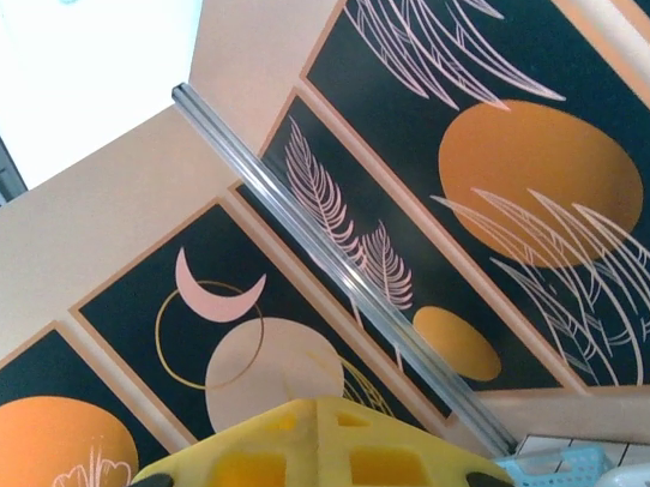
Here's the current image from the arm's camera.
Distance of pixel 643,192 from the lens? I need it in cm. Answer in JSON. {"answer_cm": 46.9}
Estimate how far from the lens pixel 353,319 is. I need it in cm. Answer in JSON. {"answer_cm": 92.1}
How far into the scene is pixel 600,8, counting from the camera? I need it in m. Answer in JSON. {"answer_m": 0.397}
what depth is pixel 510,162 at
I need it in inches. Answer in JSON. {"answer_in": 21.5}
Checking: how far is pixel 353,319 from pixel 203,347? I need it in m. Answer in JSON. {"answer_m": 0.290}
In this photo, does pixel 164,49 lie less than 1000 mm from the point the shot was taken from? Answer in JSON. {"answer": false}
